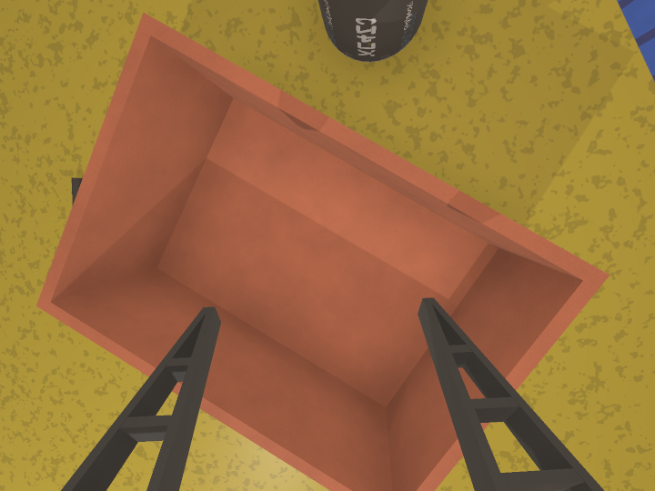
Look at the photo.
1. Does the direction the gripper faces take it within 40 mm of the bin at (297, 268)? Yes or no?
No
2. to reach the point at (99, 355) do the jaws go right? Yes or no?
No
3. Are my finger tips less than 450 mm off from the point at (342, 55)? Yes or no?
Yes
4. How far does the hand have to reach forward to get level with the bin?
93 mm
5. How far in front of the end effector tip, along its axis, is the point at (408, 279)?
76 mm
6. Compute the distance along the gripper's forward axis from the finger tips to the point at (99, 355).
79 mm
